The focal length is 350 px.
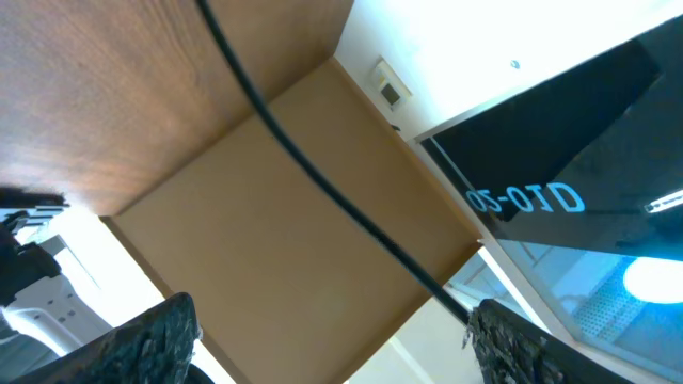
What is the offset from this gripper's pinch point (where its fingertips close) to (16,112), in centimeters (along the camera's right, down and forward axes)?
(-36.1, -12.3, 28.7)

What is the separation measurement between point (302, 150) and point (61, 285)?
2.269ft

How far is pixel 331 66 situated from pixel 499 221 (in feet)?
2.386

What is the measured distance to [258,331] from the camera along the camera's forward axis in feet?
3.194

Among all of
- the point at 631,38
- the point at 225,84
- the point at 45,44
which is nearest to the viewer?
the point at 45,44

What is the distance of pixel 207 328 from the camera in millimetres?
954

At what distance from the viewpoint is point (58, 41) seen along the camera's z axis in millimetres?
341

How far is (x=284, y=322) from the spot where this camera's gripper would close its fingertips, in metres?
0.967

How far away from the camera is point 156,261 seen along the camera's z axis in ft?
3.106

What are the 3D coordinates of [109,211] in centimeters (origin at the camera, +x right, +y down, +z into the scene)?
(-58.8, 4.8, 86.7)

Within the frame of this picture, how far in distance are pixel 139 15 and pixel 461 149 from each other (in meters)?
0.839

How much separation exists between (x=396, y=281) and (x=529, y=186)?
0.461 metres

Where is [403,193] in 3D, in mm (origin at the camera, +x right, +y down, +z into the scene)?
(193, 3, 1088)

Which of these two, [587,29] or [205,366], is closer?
[587,29]

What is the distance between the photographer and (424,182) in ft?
3.626

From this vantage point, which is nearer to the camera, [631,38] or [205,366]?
[631,38]

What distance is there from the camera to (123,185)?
77.9 centimetres

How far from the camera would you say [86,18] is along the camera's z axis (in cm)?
34.2

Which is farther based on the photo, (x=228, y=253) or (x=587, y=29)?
(x=228, y=253)

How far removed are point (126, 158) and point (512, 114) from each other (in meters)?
0.793

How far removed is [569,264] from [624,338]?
45.1 centimetres

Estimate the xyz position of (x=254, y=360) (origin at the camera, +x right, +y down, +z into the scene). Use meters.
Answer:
(-0.246, 0.469, 0.966)

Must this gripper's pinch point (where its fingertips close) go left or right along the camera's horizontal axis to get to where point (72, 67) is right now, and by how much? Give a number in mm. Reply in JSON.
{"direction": "left", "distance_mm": 300}

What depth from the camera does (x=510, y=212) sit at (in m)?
1.021

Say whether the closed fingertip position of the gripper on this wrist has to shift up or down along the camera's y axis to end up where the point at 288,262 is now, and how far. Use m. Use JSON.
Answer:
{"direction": "down", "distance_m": 0.169}

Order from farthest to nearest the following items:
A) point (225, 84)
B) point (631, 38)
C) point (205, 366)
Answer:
point (205, 366) → point (225, 84) → point (631, 38)

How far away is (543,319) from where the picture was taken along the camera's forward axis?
4.204 feet
